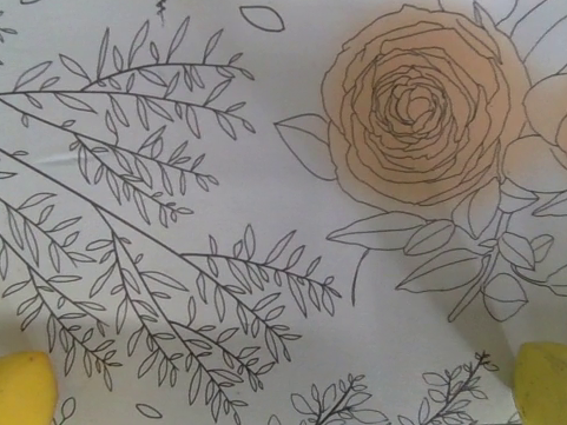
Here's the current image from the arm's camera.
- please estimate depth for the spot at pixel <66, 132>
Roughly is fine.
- ~9 cm
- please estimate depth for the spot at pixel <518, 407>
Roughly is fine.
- ~9 cm
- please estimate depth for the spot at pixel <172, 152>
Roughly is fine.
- ~9 cm
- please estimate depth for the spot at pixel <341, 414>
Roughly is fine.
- ~10 cm
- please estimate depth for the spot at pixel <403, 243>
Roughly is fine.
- ~9 cm
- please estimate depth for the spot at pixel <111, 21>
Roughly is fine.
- ~9 cm
